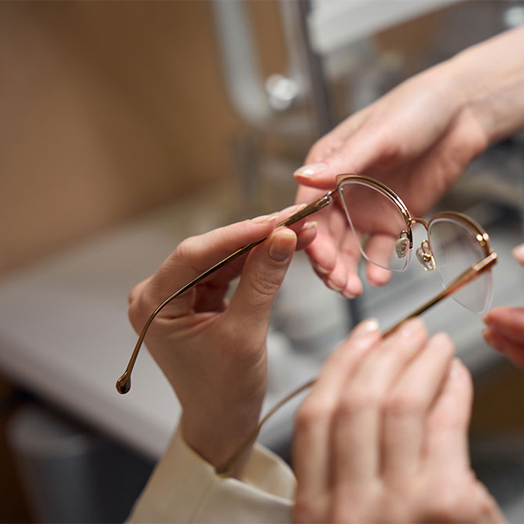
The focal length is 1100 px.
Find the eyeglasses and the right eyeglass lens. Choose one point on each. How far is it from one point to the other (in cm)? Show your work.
Eyeglasses: at (383, 253), depth ≈ 42.7 cm
Right eyeglass lens: at (459, 260), depth ≈ 43.3 cm
Offset across the image ≈ 3.0 cm
Depth offset = 43.3 − 42.7 = 0.6 cm
Straight-line distance = √(offset across the image² + depth offset²) = √(3.0² + 0.6²) = 3.1 cm
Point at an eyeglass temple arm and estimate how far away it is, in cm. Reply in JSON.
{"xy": [302, 388], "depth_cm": 42.4}
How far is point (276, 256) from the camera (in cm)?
35.9
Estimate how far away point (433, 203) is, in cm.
50.1
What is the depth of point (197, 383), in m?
0.383
